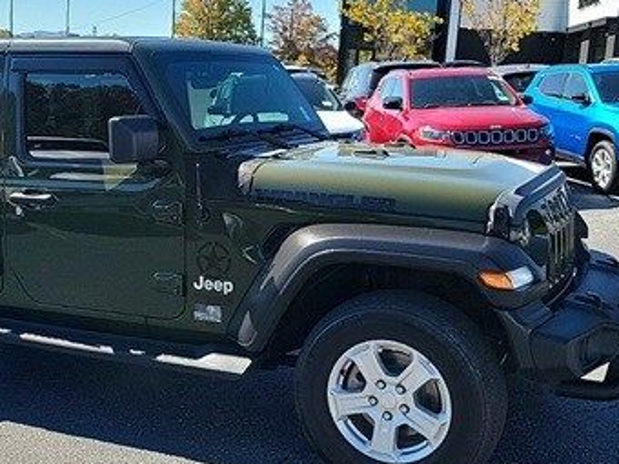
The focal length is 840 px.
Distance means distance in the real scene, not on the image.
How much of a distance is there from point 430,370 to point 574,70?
10.5 metres

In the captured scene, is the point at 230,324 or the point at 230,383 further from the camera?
the point at 230,383

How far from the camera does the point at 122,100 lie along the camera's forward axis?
3.92m

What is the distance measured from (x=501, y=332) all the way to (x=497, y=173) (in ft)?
2.37

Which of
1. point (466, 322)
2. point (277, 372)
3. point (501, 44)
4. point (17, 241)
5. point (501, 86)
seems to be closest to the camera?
point (466, 322)

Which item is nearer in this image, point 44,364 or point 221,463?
point 221,463

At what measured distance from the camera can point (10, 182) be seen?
4.09 metres

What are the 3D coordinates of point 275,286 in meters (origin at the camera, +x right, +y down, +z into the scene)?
(-0.14, 0.23, 3.52)

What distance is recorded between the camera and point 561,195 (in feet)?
13.5

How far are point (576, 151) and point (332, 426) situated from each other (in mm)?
9731

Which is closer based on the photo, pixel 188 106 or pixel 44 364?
pixel 188 106

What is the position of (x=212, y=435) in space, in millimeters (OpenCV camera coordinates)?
(-470, 982, 4027)

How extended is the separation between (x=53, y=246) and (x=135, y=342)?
2.10 ft

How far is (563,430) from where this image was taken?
4215mm

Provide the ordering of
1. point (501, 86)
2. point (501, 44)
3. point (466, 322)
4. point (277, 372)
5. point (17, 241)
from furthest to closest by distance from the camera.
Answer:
point (501, 44) > point (501, 86) > point (277, 372) > point (17, 241) > point (466, 322)

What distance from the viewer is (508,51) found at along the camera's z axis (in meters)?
42.7

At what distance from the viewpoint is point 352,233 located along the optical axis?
3.44 meters

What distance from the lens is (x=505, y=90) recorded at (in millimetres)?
11840

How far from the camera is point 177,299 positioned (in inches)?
152

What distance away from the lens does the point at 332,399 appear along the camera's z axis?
11.5 feet

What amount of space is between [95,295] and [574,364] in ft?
7.06

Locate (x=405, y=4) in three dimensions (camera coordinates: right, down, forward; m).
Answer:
(5.14, -12.45, 46.86)

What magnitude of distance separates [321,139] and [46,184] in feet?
4.98
